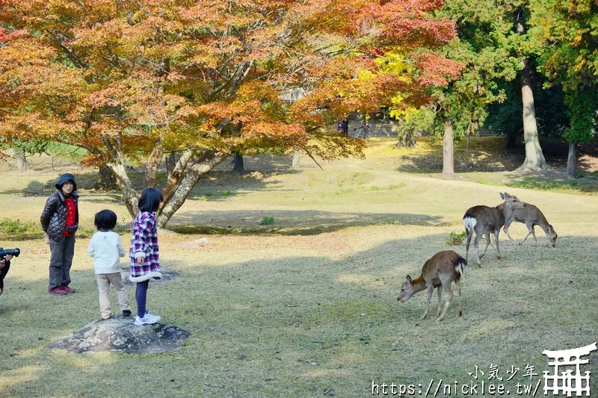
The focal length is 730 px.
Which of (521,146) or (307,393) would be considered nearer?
(307,393)

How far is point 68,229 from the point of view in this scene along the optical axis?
41.8ft

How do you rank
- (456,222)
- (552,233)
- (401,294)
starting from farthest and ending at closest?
(456,222)
(552,233)
(401,294)

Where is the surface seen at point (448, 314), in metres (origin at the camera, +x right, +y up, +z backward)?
(2.15, -1.66, -10.41)

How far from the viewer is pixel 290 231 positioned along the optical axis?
943 inches

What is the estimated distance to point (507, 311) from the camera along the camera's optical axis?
10094mm

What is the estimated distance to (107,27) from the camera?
1820 cm

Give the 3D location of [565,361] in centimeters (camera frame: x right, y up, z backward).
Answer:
(267, -163, -728)

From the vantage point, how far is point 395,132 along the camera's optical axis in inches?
2399

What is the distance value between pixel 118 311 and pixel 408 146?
143 feet

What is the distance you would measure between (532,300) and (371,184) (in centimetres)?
2810

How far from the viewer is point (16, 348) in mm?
8891

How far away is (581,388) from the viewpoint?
6621 millimetres

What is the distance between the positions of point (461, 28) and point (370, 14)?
23.3m

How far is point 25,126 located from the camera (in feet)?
62.9

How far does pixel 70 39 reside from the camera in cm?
2039

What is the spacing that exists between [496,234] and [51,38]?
1335 cm

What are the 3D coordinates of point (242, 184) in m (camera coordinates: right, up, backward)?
(-3.30, 0.83, -42.50)

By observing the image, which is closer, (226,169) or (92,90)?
(92,90)

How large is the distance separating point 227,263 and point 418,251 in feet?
13.8

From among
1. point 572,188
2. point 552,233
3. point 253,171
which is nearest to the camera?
point 552,233

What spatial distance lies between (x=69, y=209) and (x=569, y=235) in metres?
11.7

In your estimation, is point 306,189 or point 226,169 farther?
point 226,169
